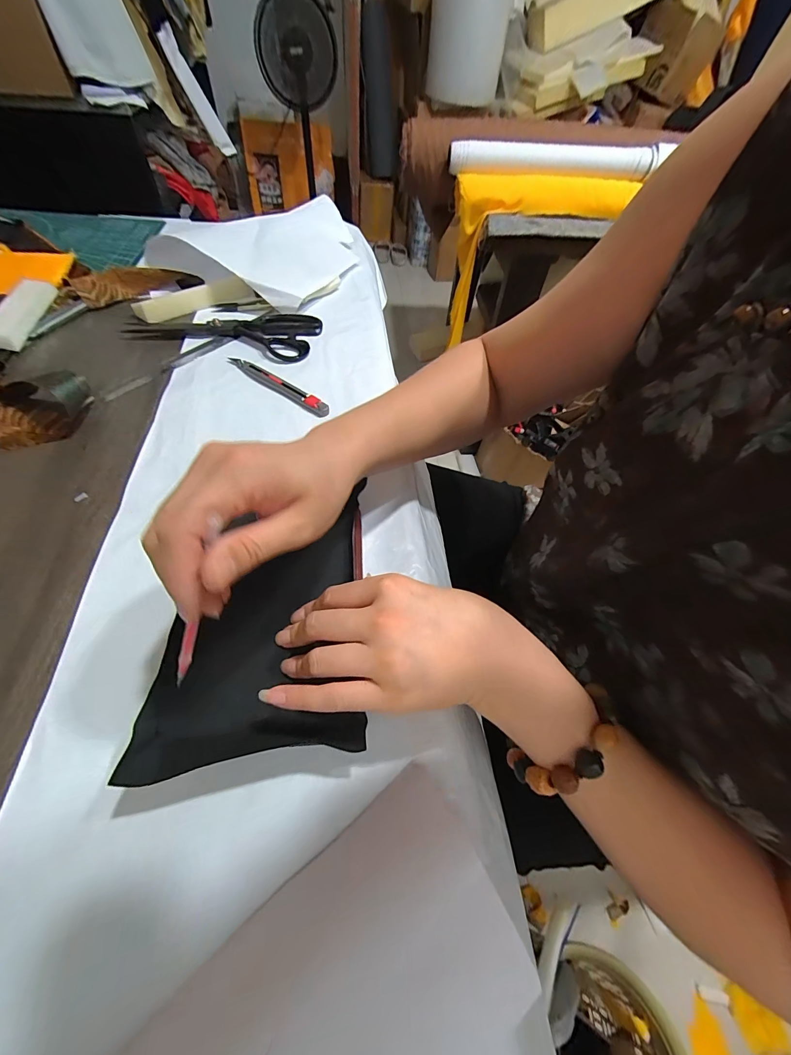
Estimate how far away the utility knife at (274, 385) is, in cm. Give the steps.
Edges: (231, 358), (328, 414)
Physical size across the view ≈ 13.3 cm
Apparent size = √((328 − 231)² + (414 − 358)²) = 112 px
Focal length ≈ 370 px
Distance = focal length × physical size / apparent size = 370 × 13.3 / 112 = 43.9 cm
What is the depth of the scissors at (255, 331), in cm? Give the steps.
Edges: (128, 325), (321, 334)
Physical size across the view ≈ 25.6 cm
Apparent size = √((321 − 128)² + (334 − 325)²) = 193 px
Distance = focal length × physical size / apparent size = 370 × 25.6 / 193 = 49.1 cm
